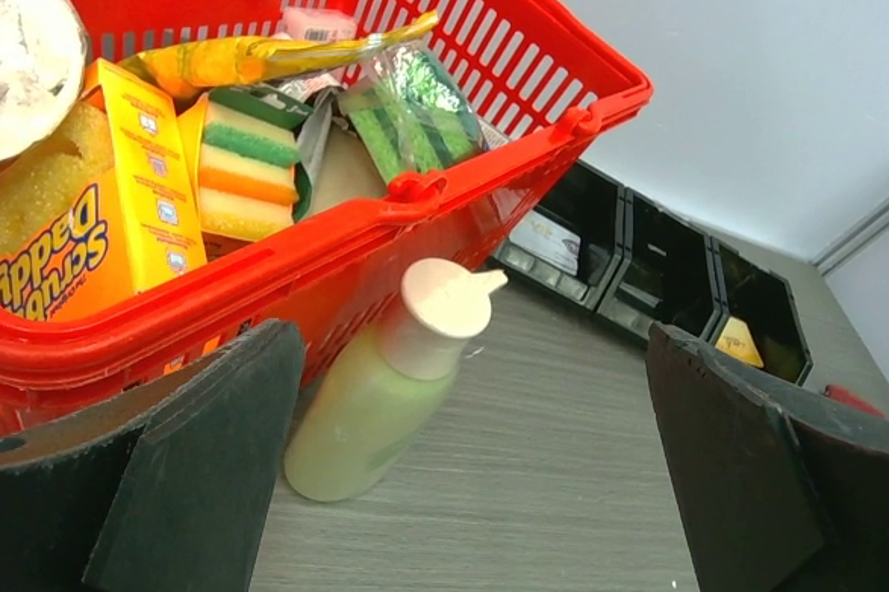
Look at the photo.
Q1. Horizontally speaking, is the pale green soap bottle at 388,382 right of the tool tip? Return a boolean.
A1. False

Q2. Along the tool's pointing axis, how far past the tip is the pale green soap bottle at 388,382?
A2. About 2.5 inches.

